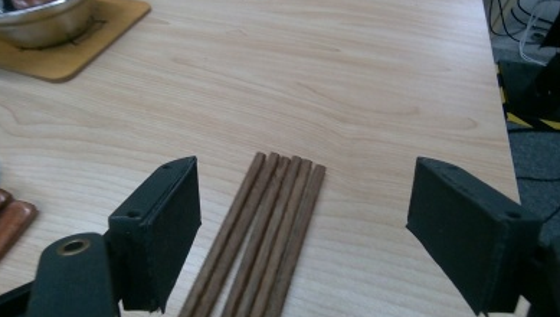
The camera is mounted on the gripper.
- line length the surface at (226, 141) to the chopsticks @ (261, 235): 78 millimetres
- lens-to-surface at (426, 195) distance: 91 millimetres
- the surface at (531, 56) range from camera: 1249 millimetres
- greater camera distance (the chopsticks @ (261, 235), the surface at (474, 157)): the surface at (474, 157)
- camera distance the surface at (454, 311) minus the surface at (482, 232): 88 millimetres
